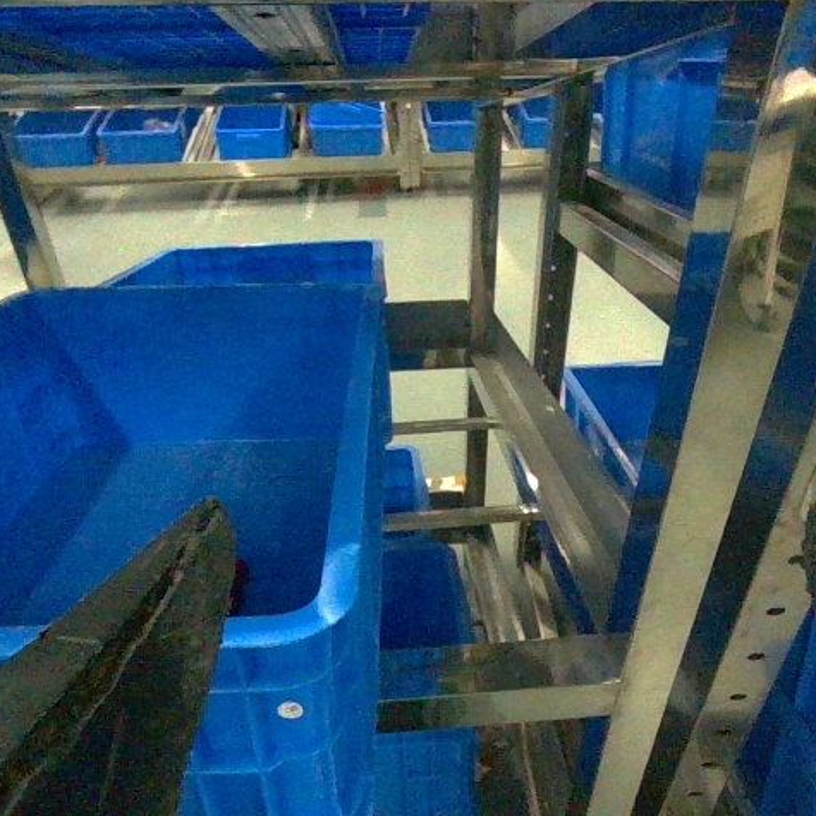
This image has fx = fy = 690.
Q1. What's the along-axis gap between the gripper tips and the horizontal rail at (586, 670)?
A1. Approx. 253 mm.

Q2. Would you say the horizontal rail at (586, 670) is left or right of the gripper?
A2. Right.

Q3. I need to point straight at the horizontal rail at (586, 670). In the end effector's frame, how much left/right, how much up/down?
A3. 92 mm right, 321 mm down.

